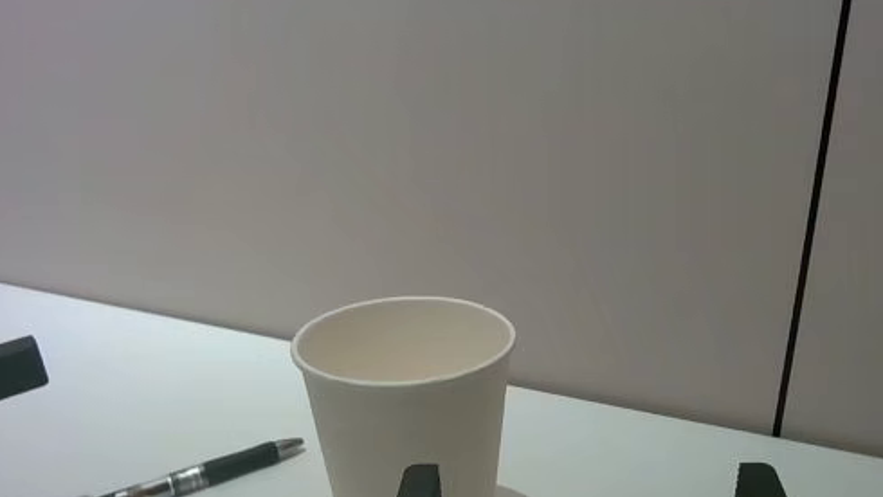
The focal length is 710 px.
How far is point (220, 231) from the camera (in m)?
0.542
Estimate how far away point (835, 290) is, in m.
0.391
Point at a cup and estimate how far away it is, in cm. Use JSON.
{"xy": [406, 447], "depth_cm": 26.2}
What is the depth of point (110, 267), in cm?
60.3
